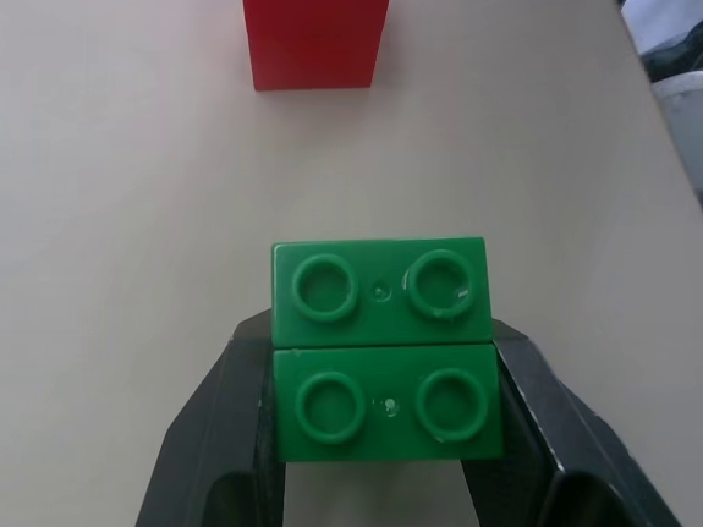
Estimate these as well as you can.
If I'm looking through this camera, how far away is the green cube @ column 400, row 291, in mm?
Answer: 76 mm
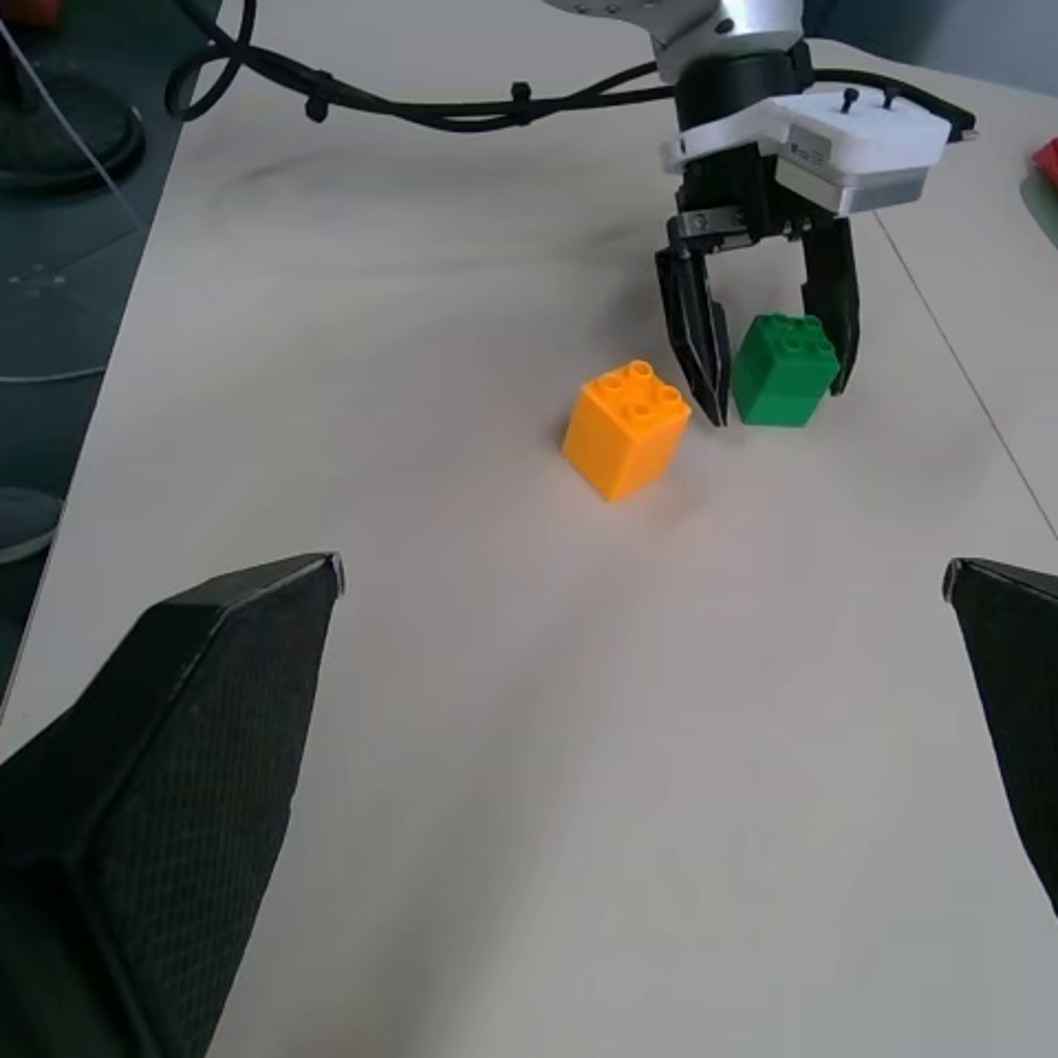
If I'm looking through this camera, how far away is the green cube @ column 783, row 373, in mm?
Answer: 351 mm
